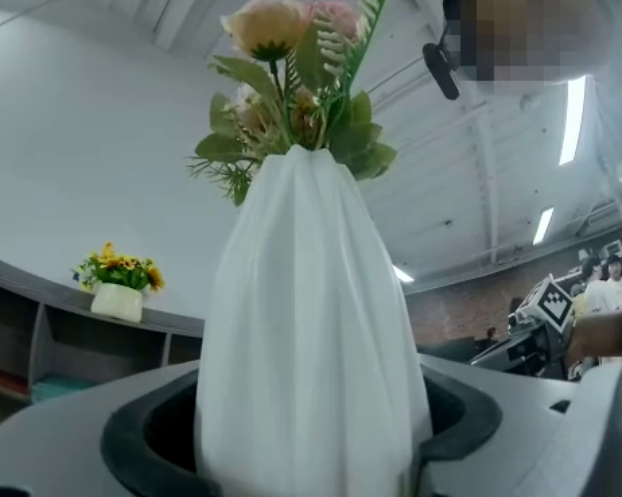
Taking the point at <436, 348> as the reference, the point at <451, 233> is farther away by 1.03 m.
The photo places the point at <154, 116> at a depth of 0.61 m.
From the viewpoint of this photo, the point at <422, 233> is 2.71 m away.
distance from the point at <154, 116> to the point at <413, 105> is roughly 1.61 m
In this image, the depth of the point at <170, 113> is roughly 0.67 m.
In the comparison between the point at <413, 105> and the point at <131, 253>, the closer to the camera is the point at <131, 253>.
